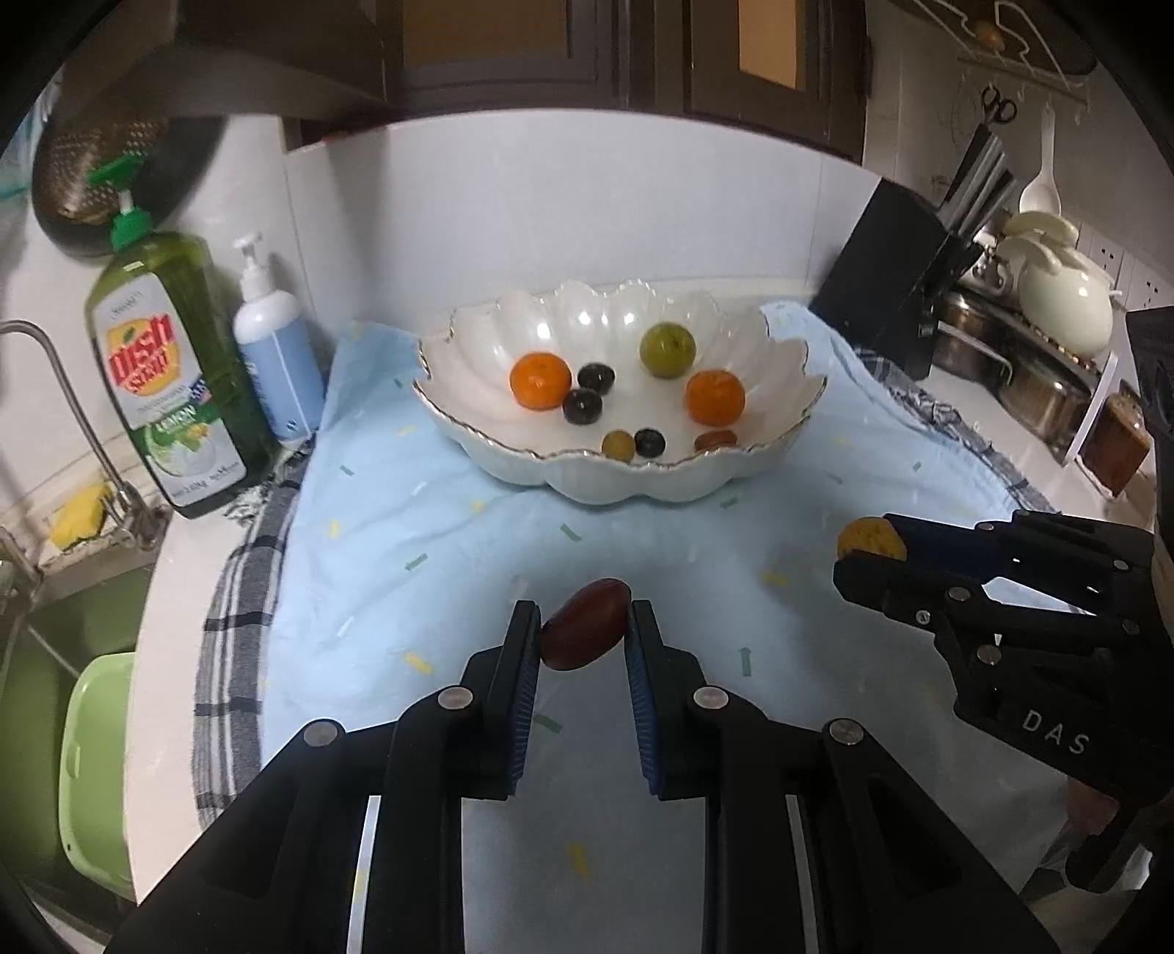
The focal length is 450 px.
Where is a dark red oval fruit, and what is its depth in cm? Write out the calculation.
Location: (585, 624)
Edges: (566, 601), (608, 652)
Size in the image = √((608 - 566)² + (652 - 601)²) = 66 px
Actual size ≈ 1.8 cm
Distance from the camera = focal length × actual size / size in the image = 450 × 1.8 / 66 = 12.3 cm
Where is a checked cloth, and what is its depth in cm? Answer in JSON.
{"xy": [235, 624], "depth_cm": 20.0}
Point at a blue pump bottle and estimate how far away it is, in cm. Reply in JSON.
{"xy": [276, 353], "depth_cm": 26.8}
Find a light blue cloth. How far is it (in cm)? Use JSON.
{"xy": [412, 529], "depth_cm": 25.8}
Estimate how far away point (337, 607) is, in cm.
21.4
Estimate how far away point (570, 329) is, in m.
0.40
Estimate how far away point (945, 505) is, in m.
0.27
